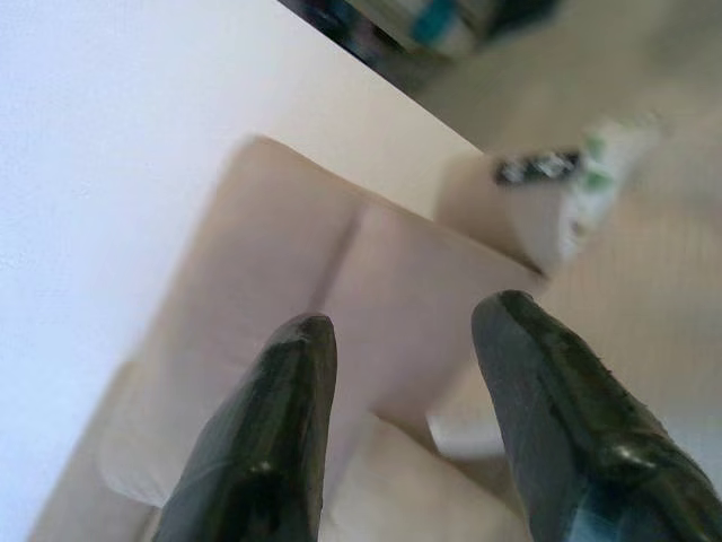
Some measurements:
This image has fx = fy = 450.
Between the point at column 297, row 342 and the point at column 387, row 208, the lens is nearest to the point at column 297, row 342.
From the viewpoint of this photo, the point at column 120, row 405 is 30.2 inches away.
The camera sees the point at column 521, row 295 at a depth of 3.8 inches.
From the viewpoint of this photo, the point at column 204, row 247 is 28.6 inches away.
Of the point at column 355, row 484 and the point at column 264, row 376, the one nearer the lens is the point at column 264, row 376.
